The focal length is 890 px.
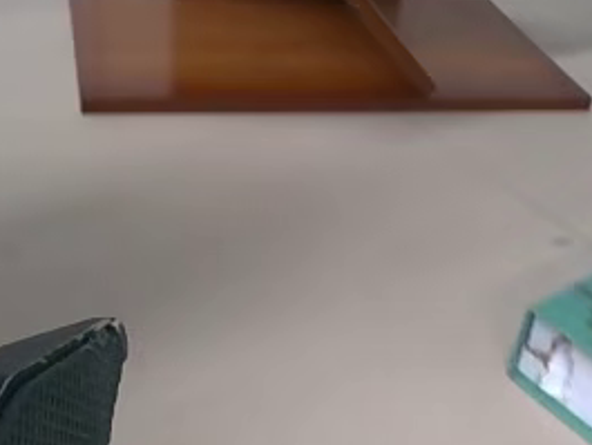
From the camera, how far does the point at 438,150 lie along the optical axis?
0.46 meters

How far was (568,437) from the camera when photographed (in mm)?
298

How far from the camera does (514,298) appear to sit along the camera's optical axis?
1.185 feet

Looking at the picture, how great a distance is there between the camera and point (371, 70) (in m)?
0.51

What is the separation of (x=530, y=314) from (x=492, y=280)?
62 mm

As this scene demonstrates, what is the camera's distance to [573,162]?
0.47 m

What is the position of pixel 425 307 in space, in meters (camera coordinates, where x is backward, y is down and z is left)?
(-0.349, 0.034, -0.051)

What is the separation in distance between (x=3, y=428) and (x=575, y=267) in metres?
0.35

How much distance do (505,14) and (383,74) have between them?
16.5 centimetres

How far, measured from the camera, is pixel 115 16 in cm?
53.3

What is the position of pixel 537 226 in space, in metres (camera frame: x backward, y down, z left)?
(-0.409, 0.002, -0.113)

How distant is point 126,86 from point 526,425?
0.27 m

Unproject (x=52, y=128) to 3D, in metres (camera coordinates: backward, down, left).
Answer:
(-0.430, -0.045, 0.117)

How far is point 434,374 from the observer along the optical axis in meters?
0.32

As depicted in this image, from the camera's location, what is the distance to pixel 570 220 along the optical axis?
1.368 feet

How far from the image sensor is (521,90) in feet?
1.69
